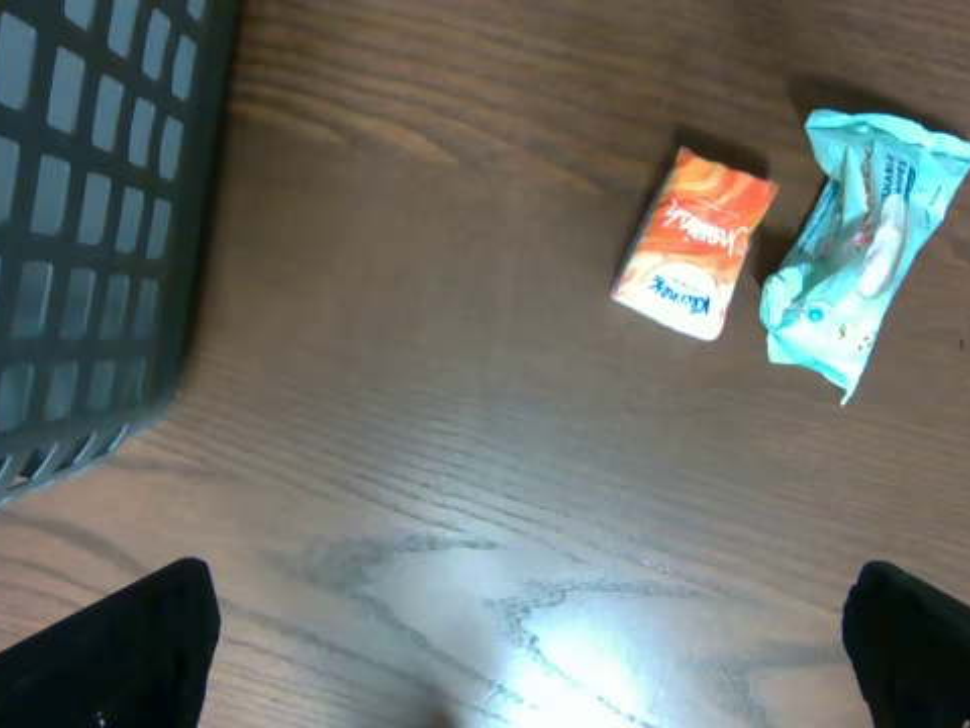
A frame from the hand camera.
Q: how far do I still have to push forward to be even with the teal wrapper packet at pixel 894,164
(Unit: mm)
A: 209 millimetres ahead.
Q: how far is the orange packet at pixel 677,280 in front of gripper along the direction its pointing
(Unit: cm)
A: Approximately 20.3 centimetres.
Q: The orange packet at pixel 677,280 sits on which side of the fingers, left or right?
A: Should be right.
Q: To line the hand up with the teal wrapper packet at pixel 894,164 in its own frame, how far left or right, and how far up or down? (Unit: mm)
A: Move 152 millimetres right and 28 millimetres up.
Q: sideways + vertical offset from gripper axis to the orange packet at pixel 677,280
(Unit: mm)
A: Move the gripper 65 millimetres right and 20 millimetres down.
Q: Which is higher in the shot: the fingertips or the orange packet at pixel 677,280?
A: The orange packet at pixel 677,280 is higher in the shot.
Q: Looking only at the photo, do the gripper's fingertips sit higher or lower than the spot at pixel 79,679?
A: In the photo, the gripper's fingertips appear higher than the spot at pixel 79,679.
